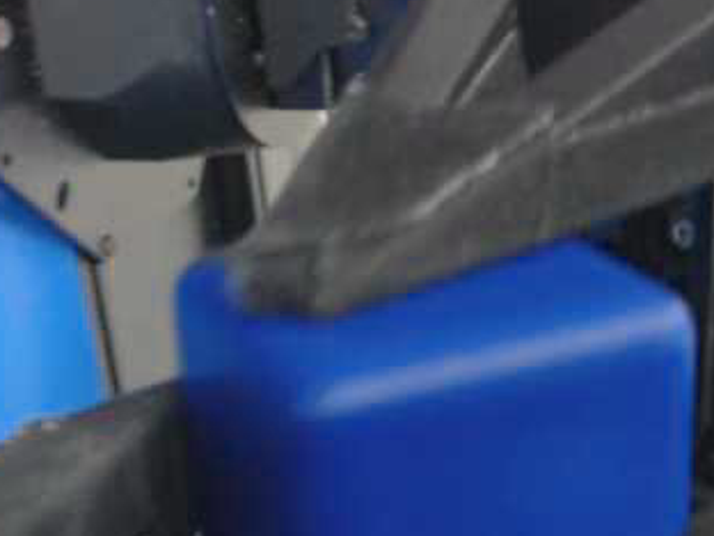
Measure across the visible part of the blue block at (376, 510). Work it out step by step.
Real size ≈ 4.6 cm
Endpoints: (204, 519), (688, 496)
Size in pixels = √((688 − 204)² + (519 − 496)²) = 485 px
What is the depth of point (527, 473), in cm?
13.0
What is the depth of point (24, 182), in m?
0.544
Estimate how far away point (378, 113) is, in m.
0.151
